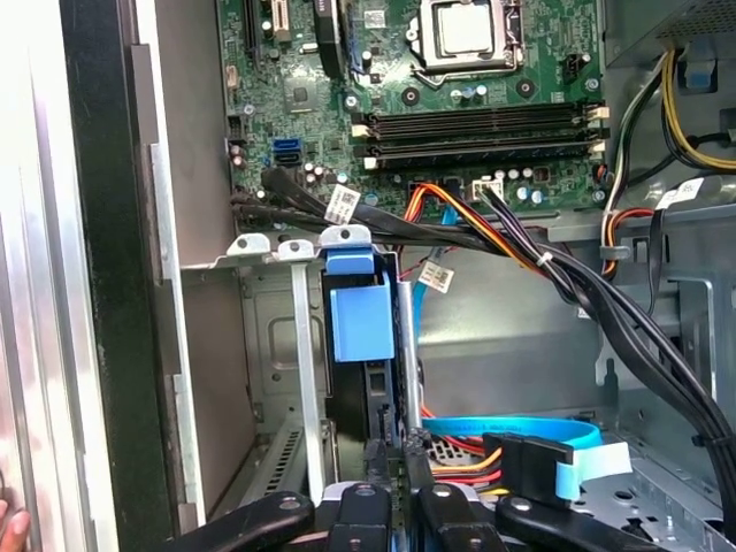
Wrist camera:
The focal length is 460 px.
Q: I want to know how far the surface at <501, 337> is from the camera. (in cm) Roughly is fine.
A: About 32 centimeters from the camera.
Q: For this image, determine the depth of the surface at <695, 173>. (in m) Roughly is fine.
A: Its depth is about 0.30 meters.
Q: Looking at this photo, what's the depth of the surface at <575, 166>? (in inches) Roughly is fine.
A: Around 12 inches.
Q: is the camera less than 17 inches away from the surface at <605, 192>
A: yes
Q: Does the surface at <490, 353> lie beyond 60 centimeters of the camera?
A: no
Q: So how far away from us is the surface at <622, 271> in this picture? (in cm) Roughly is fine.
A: About 27 centimeters.
